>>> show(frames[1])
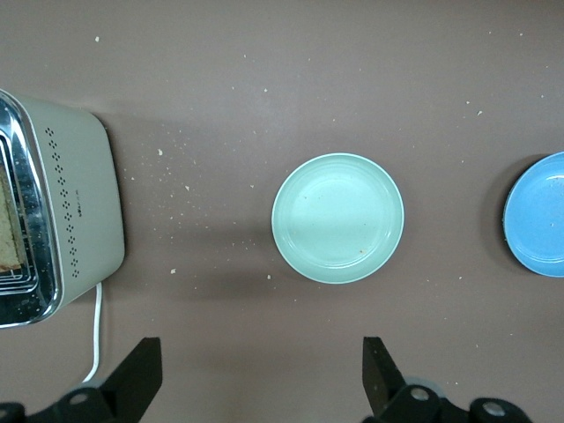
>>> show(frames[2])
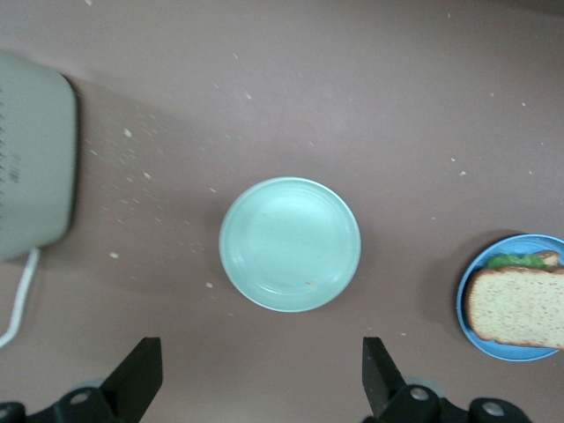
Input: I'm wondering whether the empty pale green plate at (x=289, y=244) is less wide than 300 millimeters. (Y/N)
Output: Y
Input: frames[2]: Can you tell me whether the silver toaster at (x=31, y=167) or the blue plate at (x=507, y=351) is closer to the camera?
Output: the silver toaster
